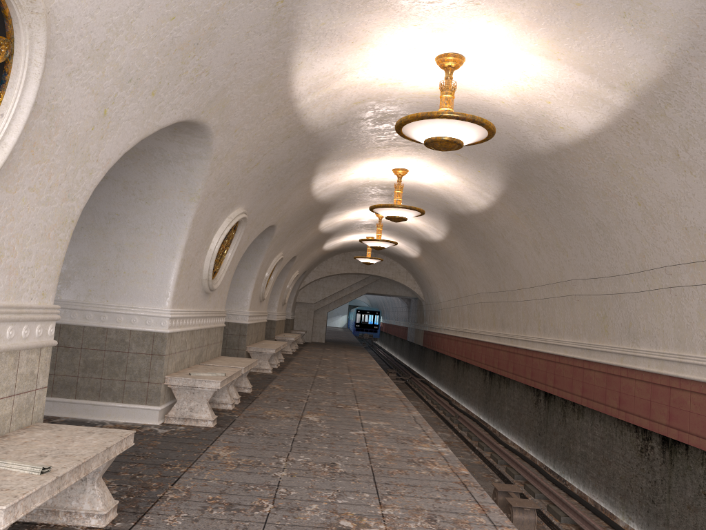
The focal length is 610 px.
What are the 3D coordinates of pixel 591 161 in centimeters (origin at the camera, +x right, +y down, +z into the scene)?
(277, -120, 710)

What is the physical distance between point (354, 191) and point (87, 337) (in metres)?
7.15

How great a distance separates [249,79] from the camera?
5207 millimetres

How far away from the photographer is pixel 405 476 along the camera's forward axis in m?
5.24

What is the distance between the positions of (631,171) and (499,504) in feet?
15.2

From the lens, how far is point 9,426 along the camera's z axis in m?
3.47

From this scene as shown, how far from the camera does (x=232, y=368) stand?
7963 millimetres

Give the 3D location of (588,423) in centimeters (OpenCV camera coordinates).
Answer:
(352, 236, 913)

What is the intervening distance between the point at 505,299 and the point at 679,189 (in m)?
7.53

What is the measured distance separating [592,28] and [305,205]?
294 inches

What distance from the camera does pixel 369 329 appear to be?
4871cm

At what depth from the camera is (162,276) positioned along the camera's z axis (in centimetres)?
662

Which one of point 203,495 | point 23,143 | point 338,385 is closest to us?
point 23,143

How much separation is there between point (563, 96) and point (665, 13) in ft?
6.04

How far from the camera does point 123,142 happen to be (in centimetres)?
414

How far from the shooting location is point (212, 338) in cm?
899

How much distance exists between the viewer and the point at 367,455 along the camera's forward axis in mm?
5895

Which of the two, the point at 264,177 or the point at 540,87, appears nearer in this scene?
the point at 540,87

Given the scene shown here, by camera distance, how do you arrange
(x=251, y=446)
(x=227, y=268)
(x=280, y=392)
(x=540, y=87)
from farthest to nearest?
1. (x=280, y=392)
2. (x=227, y=268)
3. (x=540, y=87)
4. (x=251, y=446)

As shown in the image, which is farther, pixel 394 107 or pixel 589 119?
pixel 394 107

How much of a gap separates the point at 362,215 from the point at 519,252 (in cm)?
558

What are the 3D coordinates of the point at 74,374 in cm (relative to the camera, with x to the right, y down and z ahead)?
(-296, 116, 651)

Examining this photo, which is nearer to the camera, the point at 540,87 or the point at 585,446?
the point at 540,87
